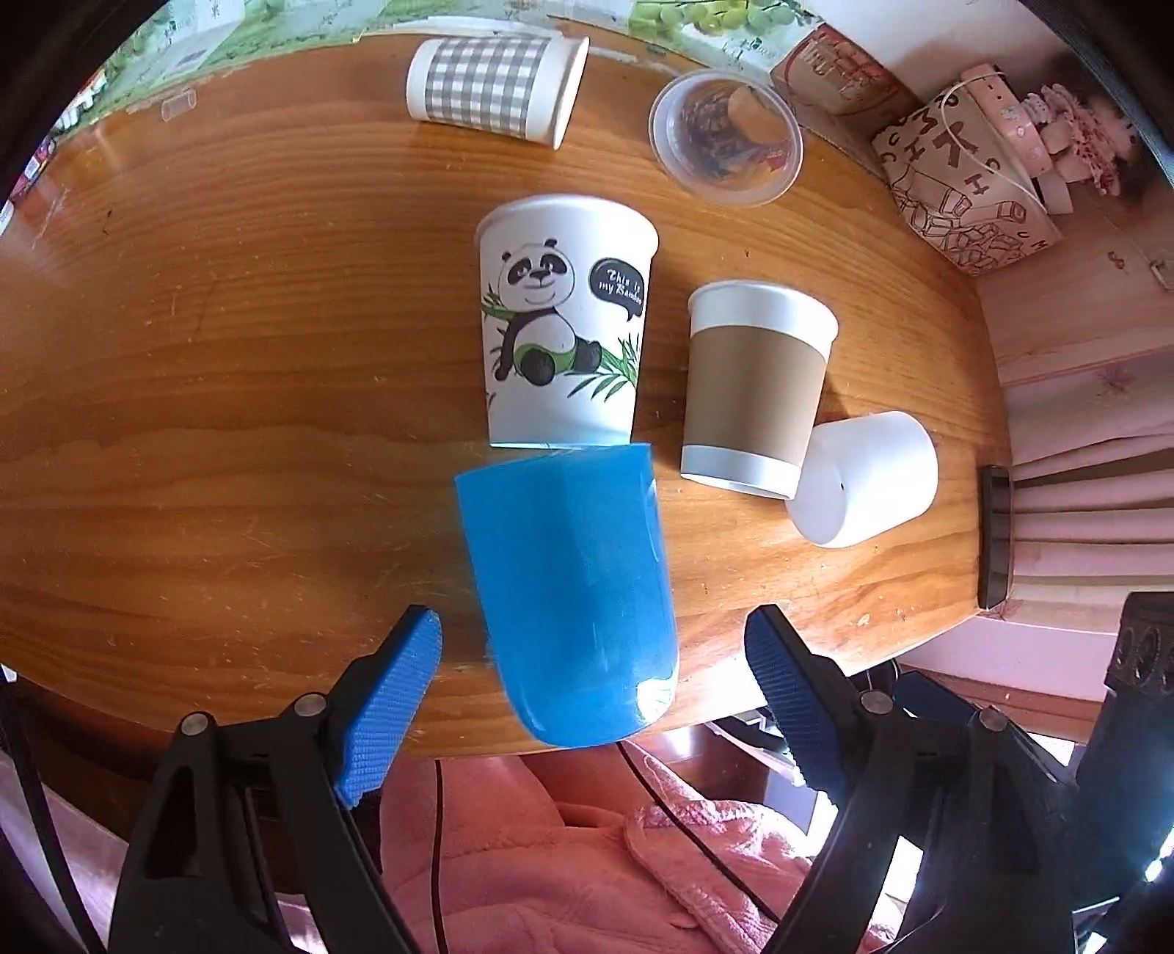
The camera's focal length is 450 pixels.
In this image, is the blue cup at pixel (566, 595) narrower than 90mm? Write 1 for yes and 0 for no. 1
